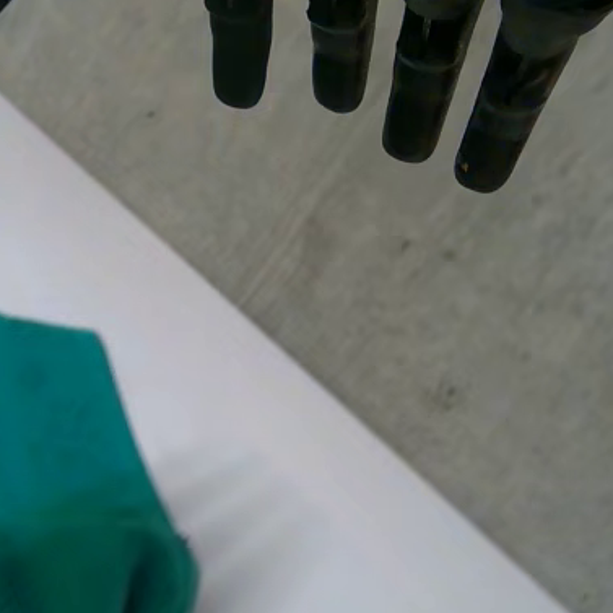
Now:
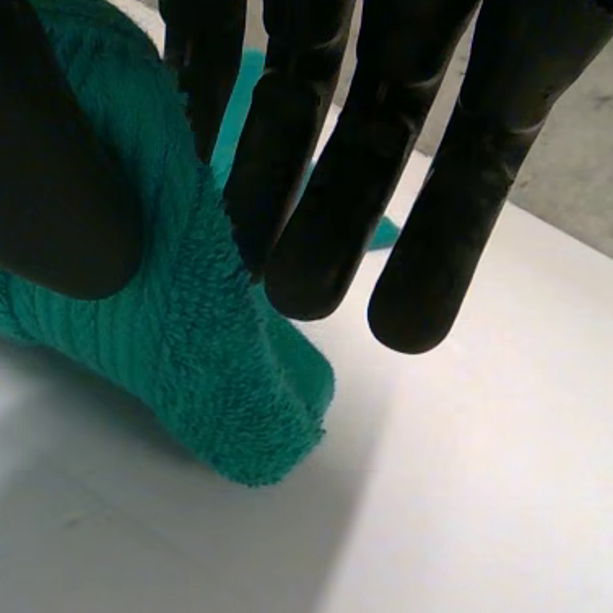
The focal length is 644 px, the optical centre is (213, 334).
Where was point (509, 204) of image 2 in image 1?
out of view
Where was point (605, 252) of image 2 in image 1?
out of view
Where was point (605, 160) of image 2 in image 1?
out of view
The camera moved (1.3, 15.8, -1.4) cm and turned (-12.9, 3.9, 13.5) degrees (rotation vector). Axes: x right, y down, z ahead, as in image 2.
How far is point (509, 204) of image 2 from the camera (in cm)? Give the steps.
Match in image 1: out of view, so can't triangulate
Depth by eye ≈ 58.6 cm
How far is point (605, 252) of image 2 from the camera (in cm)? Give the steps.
Match in image 1: out of view, so can't triangulate
Depth by eye ≈ 57.8 cm
